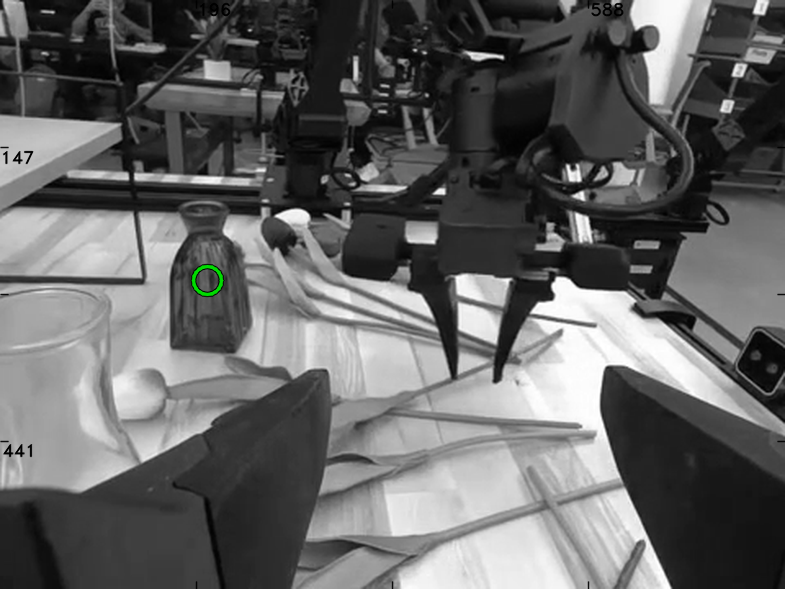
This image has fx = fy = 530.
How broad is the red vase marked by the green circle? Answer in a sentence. It measures about 0.054m.
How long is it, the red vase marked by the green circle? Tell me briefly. Somewhere around 0.119m.
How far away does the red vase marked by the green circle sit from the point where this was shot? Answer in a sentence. That's 0.403m.
